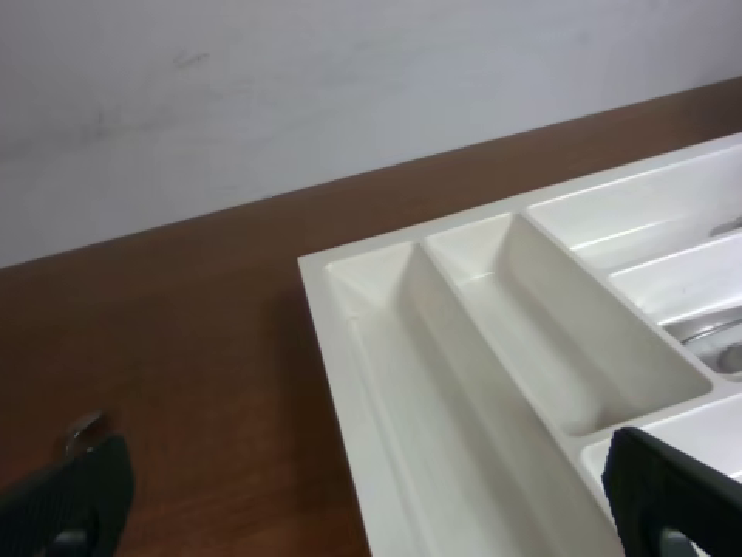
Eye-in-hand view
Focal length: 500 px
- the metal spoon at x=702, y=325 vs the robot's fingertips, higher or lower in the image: higher
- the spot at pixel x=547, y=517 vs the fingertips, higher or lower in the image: lower
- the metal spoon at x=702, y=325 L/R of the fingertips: right
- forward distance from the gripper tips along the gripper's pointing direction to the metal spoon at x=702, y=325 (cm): 20
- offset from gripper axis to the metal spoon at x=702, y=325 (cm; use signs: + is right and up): 21, -9
